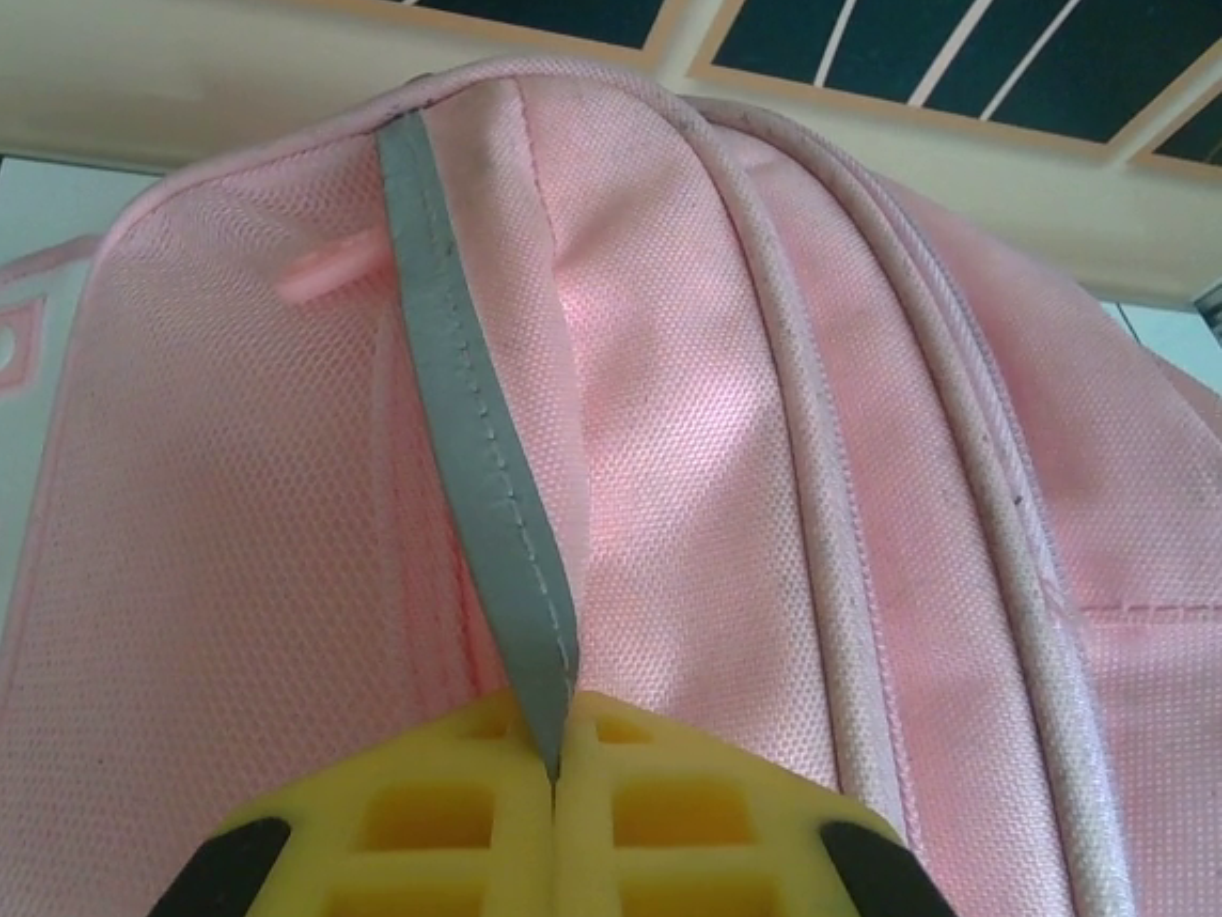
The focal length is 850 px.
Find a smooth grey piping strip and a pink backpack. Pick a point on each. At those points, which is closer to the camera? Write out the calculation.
Smooth grey piping strip: at (479, 452), depth ≈ 10.1 cm
Pink backpack: at (883, 509), depth ≈ 15.0 cm
Compare the depths: 10.1 < 15.0
Answer: smooth grey piping strip
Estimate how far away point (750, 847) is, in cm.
6.2
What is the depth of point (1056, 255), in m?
0.679
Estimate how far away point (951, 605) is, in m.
0.142
